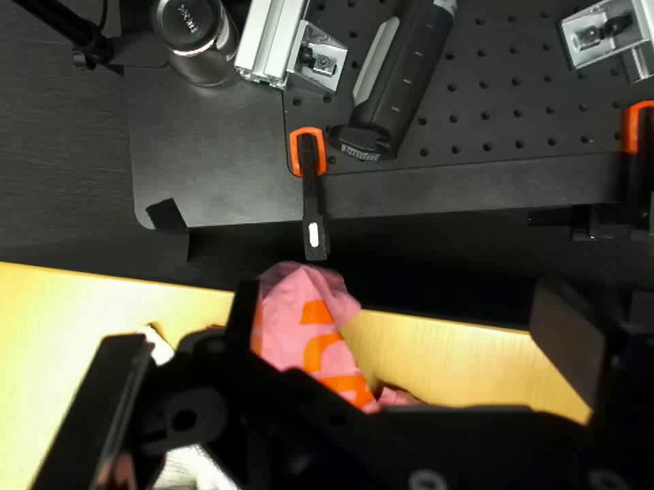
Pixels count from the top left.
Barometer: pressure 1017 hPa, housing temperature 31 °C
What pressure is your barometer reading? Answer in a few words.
1017 hPa
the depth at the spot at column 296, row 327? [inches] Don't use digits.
seventeen inches
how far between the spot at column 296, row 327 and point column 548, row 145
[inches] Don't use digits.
ten inches
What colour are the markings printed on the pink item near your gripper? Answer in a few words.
Bright orange
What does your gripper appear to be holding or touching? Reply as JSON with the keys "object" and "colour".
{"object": "crinkled packet or bag", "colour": "pink and orange"}
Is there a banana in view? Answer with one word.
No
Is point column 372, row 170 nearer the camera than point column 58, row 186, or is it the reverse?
point column 372, row 170
